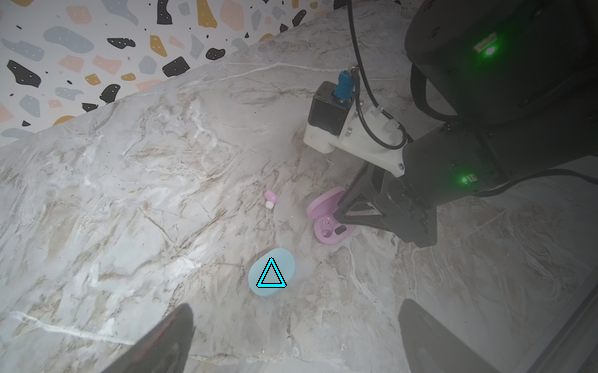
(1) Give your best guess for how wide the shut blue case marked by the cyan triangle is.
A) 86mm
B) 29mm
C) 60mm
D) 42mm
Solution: D
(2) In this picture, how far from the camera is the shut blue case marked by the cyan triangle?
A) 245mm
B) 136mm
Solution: A
